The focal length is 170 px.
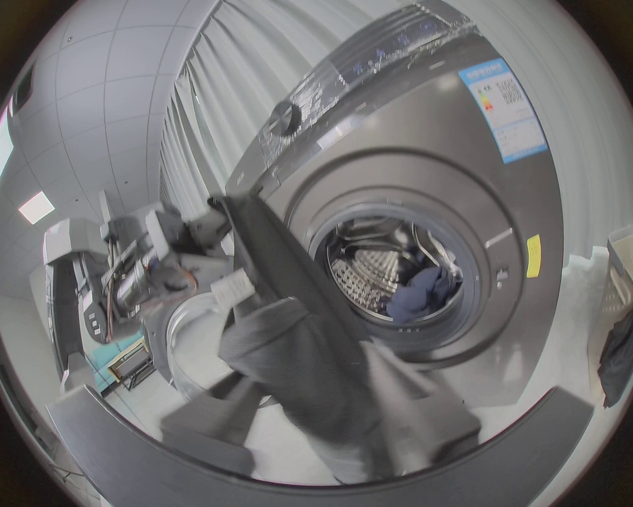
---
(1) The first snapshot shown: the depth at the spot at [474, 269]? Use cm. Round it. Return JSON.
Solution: {"value_cm": 18}
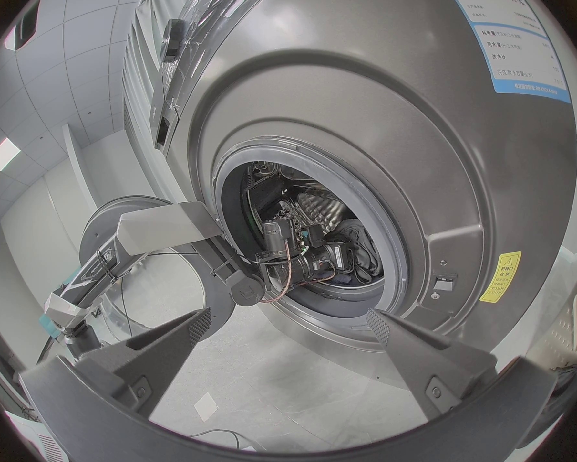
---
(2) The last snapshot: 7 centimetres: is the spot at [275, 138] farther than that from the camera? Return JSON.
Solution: {"value": true}
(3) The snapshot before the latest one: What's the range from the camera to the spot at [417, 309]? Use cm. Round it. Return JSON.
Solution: {"value_cm": 38}
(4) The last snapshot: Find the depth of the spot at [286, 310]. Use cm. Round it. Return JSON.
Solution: {"value_cm": 40}
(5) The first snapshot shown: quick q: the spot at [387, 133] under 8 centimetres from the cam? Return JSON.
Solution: {"value": false}
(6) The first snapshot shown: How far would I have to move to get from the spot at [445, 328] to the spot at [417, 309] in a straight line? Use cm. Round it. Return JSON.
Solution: {"value_cm": 12}
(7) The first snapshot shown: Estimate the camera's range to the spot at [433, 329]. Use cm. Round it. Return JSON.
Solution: {"value_cm": 29}
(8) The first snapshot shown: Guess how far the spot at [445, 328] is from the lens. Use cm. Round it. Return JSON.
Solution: {"value_cm": 25}
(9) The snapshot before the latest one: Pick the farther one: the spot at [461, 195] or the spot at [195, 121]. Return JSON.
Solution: {"value": "spot at [195, 121]"}
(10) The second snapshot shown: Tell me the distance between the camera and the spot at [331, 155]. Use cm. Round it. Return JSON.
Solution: {"value_cm": 12}
